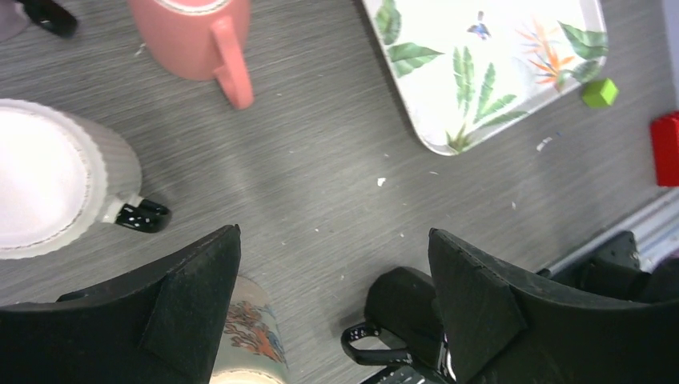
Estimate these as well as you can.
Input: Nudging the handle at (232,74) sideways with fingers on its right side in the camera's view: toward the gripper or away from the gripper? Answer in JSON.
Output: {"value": "away from the gripper"}
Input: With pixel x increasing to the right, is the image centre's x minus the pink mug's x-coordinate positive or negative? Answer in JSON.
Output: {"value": "positive"}
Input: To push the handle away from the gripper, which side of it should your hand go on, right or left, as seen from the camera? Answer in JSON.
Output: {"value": "right"}
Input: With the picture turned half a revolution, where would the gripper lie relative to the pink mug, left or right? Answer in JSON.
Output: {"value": "left"}
